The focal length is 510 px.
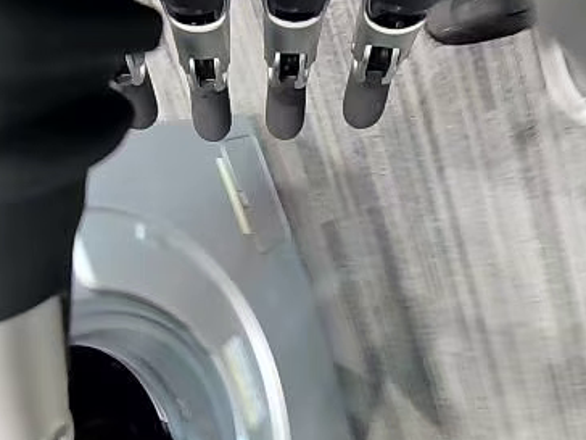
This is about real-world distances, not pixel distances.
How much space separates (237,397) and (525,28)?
453mm

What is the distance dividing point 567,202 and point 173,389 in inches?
17.56

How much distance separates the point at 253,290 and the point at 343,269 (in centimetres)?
16.5

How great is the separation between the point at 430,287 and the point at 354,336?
12.1cm

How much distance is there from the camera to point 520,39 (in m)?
0.533

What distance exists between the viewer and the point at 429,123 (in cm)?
57.5

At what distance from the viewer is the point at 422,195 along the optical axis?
59.6cm

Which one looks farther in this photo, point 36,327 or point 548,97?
point 548,97

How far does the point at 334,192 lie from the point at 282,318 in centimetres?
17.0

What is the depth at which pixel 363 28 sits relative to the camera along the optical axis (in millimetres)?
133

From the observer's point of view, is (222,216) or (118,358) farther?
(222,216)

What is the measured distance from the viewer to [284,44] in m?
0.139

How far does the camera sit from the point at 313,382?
58.6 cm

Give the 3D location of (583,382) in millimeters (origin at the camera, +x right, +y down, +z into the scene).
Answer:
(335, 189, 596)

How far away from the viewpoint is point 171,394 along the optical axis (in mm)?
442

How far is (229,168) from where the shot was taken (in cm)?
55.2

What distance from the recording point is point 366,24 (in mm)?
130

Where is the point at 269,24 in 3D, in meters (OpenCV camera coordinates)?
(-0.006, -0.050, 0.132)

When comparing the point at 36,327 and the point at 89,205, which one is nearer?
the point at 36,327

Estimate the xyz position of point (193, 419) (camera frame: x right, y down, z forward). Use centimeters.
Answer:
(-9.3, 18.7, 45.3)

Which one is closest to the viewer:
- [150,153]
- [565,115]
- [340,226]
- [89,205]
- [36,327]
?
[36,327]

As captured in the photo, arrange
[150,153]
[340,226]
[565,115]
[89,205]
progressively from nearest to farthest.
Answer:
[89,205], [150,153], [565,115], [340,226]

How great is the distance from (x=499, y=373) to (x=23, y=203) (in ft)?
2.168
